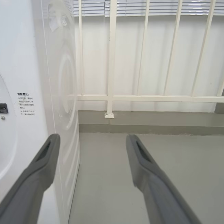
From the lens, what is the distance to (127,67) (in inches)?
54.67

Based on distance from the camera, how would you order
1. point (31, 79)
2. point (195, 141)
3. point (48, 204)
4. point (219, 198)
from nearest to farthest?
point (31, 79) < point (48, 204) < point (219, 198) < point (195, 141)

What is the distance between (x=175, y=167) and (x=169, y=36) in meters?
0.932

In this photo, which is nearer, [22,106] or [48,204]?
[22,106]

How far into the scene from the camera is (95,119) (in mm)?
1389

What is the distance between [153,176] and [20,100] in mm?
320

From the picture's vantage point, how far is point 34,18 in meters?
0.281

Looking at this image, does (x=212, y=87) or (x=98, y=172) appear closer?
(x=98, y=172)

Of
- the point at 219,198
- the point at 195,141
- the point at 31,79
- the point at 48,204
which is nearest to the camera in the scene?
the point at 31,79

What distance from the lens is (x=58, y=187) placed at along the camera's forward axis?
0.440 metres

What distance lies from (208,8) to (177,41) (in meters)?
0.266

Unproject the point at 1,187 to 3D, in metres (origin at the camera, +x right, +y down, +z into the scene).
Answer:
(-0.290, 0.199, 0.397)

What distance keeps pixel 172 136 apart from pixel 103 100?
1.953ft

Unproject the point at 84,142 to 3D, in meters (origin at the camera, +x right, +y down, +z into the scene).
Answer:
(-0.194, 0.225, 1.184)

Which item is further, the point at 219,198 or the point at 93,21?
the point at 93,21

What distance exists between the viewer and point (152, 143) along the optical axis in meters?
1.225

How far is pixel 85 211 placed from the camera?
2.118 ft

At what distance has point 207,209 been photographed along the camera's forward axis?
696 mm

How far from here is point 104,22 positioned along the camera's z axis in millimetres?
1272

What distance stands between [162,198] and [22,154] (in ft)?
1.245

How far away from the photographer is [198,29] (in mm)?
1326

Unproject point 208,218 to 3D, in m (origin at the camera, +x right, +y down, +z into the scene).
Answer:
(0.373, 0.409, 0.655)

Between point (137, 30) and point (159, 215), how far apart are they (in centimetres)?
141.2
